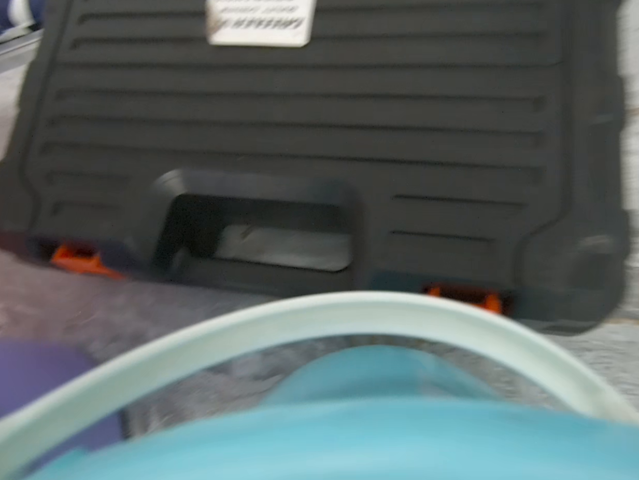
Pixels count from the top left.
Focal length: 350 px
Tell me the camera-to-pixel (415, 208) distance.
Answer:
It's roughly 16.9 cm from the lens.
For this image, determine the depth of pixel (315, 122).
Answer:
19.1 cm or so.
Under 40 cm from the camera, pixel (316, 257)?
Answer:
yes
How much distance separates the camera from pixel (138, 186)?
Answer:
About 20.2 cm from the camera.
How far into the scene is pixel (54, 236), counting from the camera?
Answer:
Maybe 20.6 cm.
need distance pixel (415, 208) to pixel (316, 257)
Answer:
Just about 9.8 cm.
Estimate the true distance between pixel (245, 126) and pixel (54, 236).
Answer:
roughly 12.2 cm
